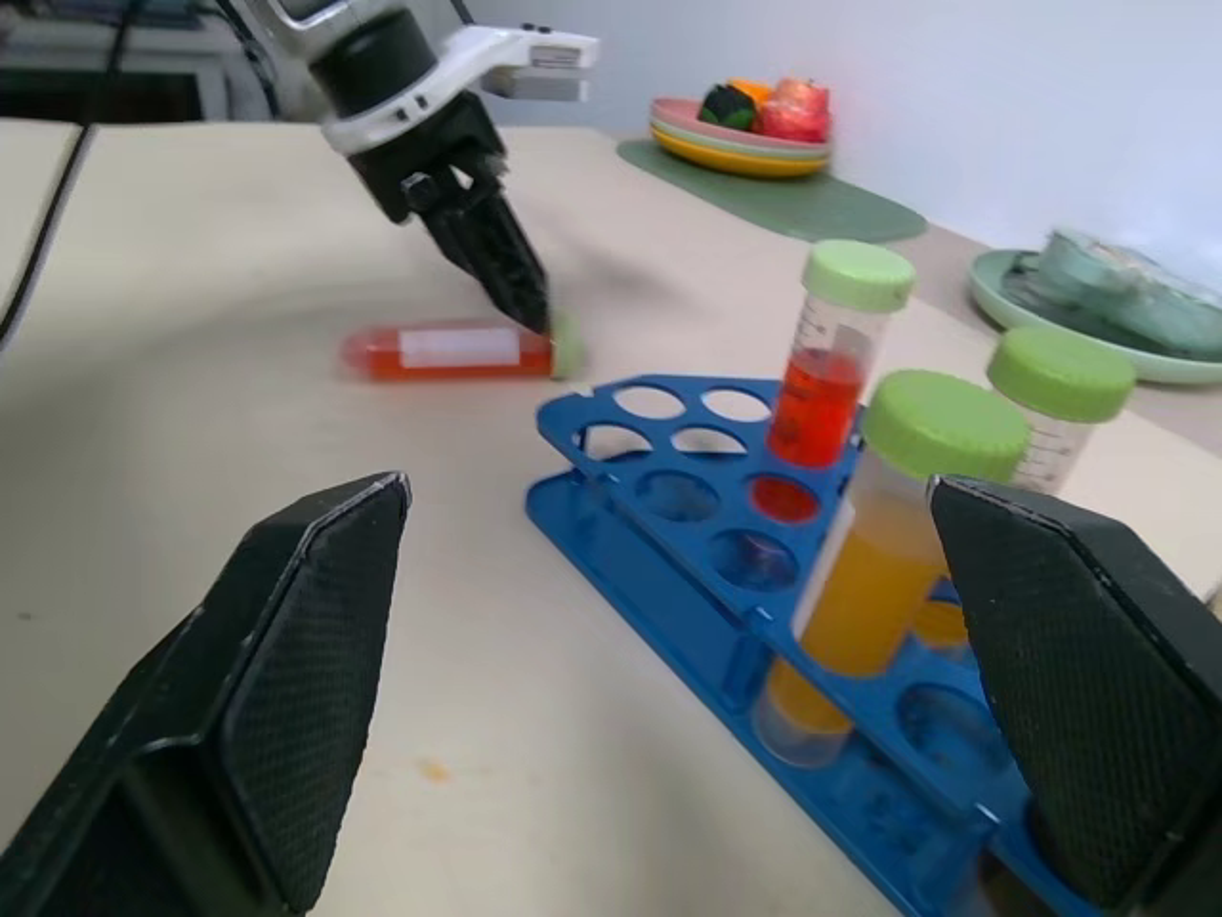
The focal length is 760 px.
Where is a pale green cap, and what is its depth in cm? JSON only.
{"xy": [854, 276], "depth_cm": 23.2}
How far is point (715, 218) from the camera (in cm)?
64.6
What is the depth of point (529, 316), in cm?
36.3
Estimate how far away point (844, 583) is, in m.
0.177
